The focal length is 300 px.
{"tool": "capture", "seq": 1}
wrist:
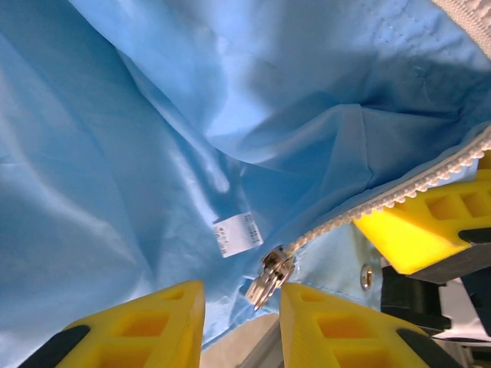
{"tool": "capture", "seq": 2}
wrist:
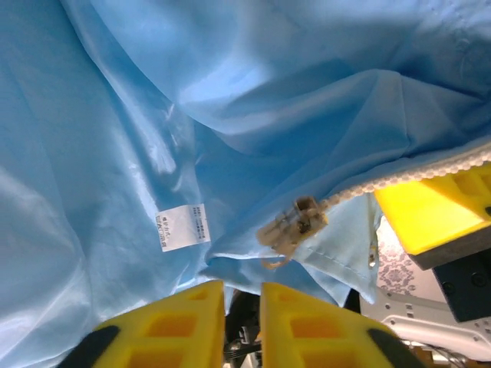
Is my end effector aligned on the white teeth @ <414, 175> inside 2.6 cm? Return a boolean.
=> false
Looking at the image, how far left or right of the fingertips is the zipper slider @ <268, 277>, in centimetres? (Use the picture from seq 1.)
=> For the zipper slider @ <268, 277>: 0.9 cm right.
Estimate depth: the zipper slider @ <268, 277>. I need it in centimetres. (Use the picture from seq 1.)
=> Around 10.4 cm.
